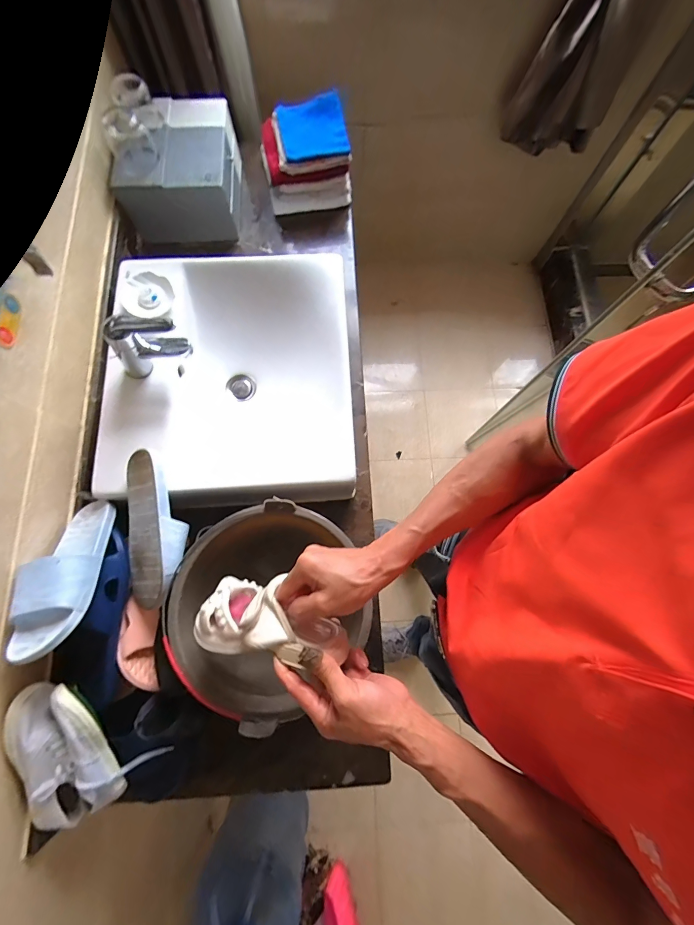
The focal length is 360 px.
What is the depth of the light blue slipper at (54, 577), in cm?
52.3
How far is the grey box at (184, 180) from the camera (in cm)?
86.0
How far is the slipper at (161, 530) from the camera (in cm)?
57.9
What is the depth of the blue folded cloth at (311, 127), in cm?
83.3
